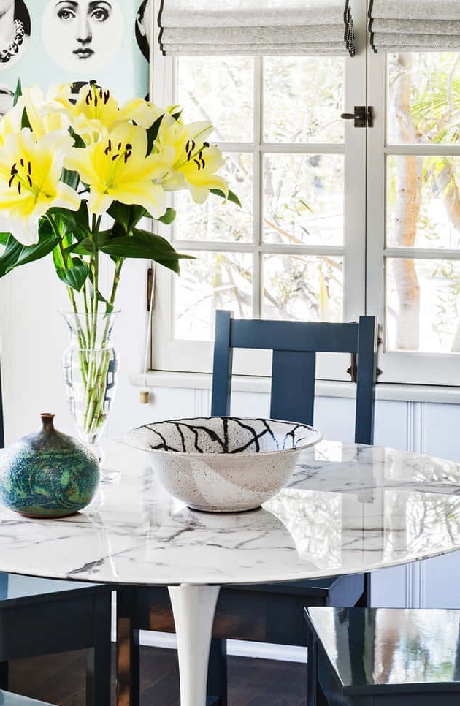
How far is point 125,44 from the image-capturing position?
12.1 ft

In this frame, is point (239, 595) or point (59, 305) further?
point (59, 305)

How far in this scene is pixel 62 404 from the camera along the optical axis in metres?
3.81

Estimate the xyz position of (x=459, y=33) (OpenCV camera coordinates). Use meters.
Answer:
(0.57, -0.80, 3.40)

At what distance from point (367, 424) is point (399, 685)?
0.93 meters

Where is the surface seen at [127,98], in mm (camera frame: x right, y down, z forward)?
(-275, -682, 3696)

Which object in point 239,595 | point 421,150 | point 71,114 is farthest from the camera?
point 421,150

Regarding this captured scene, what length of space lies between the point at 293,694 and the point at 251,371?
0.85 metres

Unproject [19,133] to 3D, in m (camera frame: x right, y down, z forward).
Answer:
(-0.30, -0.32, 2.01)

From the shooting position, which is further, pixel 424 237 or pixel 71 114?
pixel 424 237

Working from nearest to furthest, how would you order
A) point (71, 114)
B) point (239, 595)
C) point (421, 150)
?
1. point (71, 114)
2. point (239, 595)
3. point (421, 150)

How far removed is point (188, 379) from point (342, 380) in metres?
0.42

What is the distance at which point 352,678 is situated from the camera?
215cm

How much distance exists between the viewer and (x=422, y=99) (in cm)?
352

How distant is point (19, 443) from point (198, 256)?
166 centimetres

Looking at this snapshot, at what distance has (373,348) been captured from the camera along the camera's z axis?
296 cm

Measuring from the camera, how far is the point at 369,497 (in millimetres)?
2243

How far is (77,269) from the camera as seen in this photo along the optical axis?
2.21 metres

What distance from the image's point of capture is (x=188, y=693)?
237 centimetres

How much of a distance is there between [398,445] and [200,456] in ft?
5.14

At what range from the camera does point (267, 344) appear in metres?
3.01

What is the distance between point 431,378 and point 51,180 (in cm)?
176

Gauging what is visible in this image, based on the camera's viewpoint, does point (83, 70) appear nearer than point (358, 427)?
No
